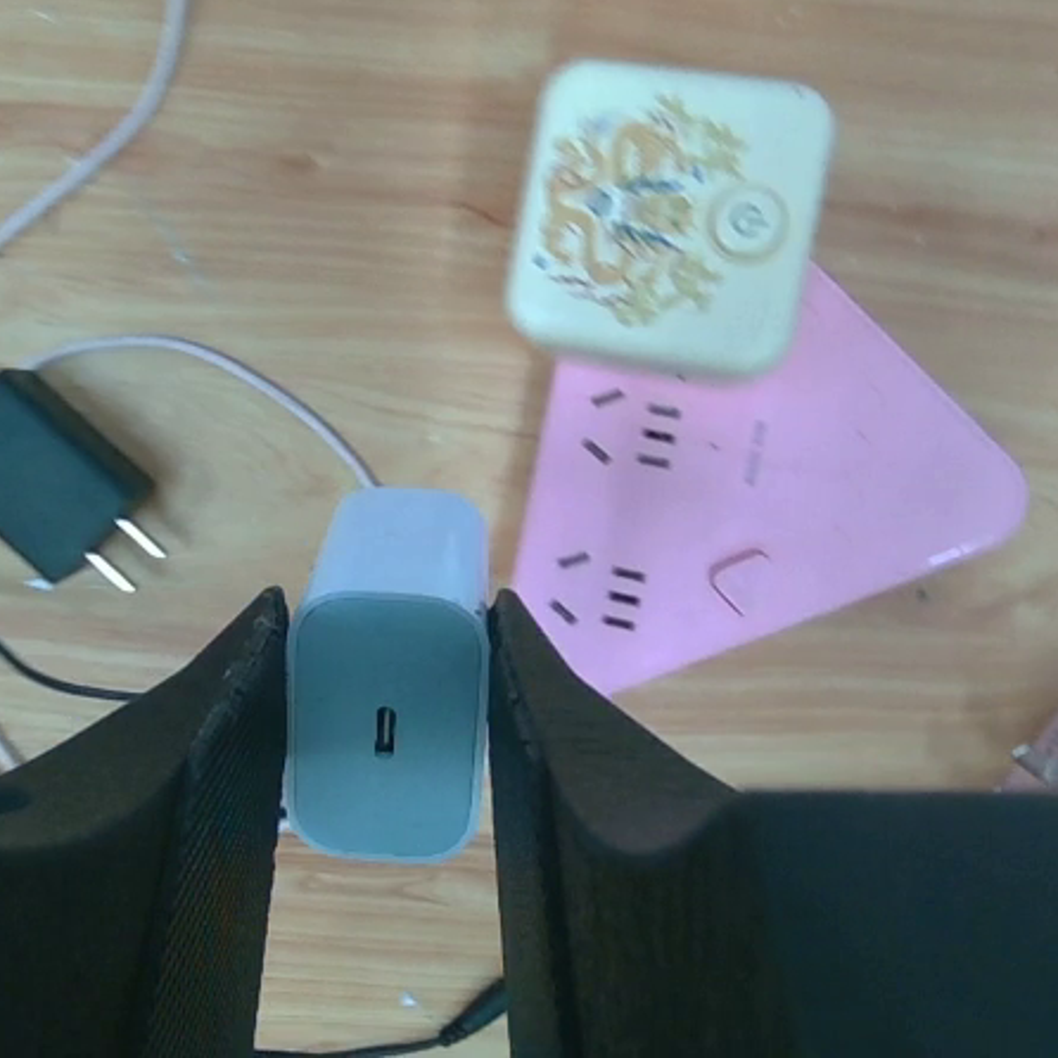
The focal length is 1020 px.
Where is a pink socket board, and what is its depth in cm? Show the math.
Location: (753, 501)
Edge pixels: (518, 553), (942, 393)
Size in the image = sqrt((942 - 518)^2 + (553 - 393)^2) = 453 px
Physical size ≈ 11.0 cm
Distance from the camera = focal length * physical size / size in the image = 1020 * 11.0 / 453 = 24.8 cm
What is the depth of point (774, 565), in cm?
25.4
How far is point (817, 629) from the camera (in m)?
0.293
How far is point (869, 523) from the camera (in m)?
0.249
